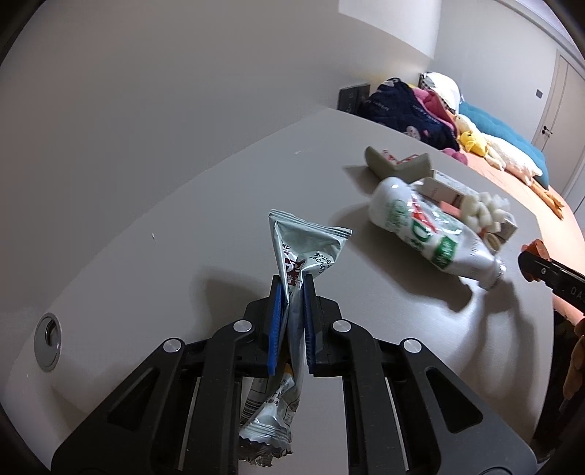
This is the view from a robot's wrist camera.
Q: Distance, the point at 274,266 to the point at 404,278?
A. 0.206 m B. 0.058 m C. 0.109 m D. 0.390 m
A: C.
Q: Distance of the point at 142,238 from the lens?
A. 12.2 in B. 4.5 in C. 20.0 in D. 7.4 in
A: D.
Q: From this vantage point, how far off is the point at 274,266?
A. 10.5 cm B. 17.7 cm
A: B.
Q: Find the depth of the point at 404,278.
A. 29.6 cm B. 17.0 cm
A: B.
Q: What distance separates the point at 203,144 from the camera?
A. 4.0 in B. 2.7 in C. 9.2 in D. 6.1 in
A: C.
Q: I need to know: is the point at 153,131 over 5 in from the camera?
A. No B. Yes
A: B.
